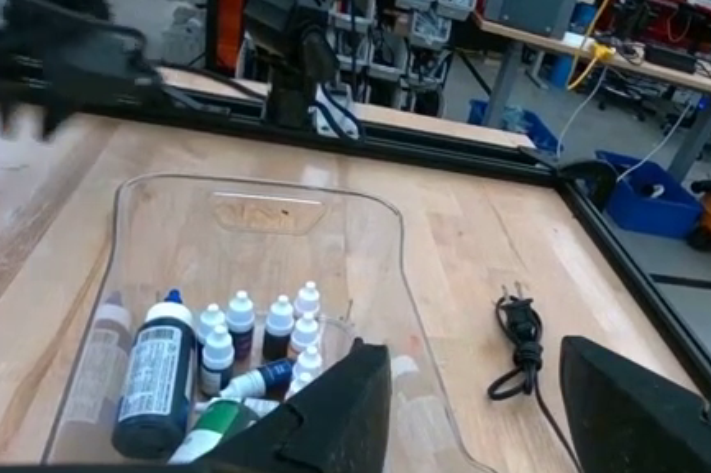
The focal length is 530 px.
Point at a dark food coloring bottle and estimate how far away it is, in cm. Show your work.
Pixel: (158, 380)
Opposite edges: (129, 368), (192, 382)
Size in pixels = √((192 - 129)² + (382 - 368)²) = 65 px
Actual size ≈ 3.3 cm
Distance from the camera = focal length × actual size / size in pixels = 530 × 3.3 / 65 = 26.9 cm
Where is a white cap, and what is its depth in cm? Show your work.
Pixel: (238, 309)
Opposite edges: (240, 291), (240, 332)
Size in pixels = 332 - 291 = 41 px
Actual size ≈ 2.6 cm
Distance from the camera = focal length × actual size / size in pixels = 530 × 2.6 / 41 = 33.6 cm
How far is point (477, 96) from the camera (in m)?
3.42
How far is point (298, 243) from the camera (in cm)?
46.7
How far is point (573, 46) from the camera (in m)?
2.15
